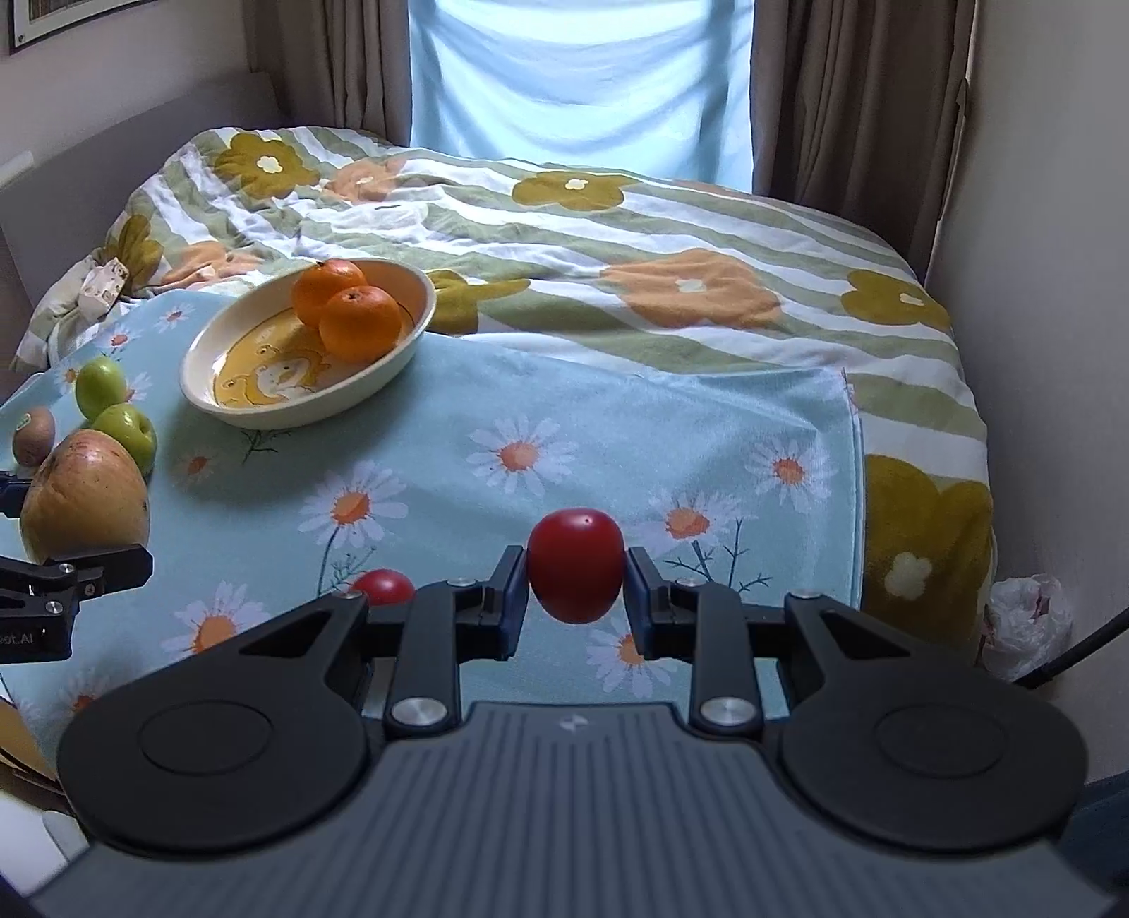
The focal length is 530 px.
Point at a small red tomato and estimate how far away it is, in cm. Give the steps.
Pixel: (574, 559)
Edge pixels: (575, 508), (575, 623)
Apparent span = 623 - 508 = 115 px
Physical span ~ 3.1 cm
Distance = focal length * physical span / apparent span = 530 * 3.1 / 115 = 14.3 cm
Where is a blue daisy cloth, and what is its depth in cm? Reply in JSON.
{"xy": [734, 476], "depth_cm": 28.2}
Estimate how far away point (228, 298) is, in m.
0.45
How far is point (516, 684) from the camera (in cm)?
19.9
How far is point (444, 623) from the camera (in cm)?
8.2
